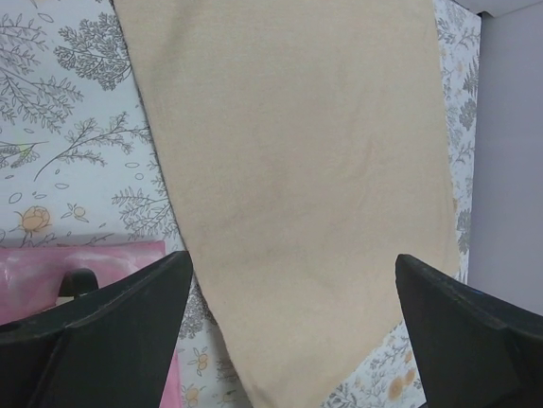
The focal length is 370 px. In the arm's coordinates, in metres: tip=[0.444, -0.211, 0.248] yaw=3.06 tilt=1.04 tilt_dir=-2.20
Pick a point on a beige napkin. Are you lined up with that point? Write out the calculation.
Beige napkin: pixel (293, 98)
Going straight down, the gripper lands at: (121, 227)
Offset right in the image ≈ 0.183 m
Offset up in the image ≈ 0.136 m
Image right, in the arm's axes = (cos(yaw), sin(yaw)) = (cos(3.06), sin(3.06)) = (-0.997, 0.082)
Image up, in the arm's axes = (-sin(yaw), cos(yaw)) = (-0.082, -0.997)
Move = offset right · image right + offset up · image up = 0.183 · (-0.997, 0.082) + 0.136 · (-0.082, -0.997) = (-0.194, -0.121) m
Target = tip + move = (0.444, -0.211) + (-0.194, -0.121) = (0.250, -0.332) m
Distance to move = √((-0.194)² + (-0.121)²) = 0.229 m
Lined up (within 0.02 m)? 0.229 ≥ 0.02, so no
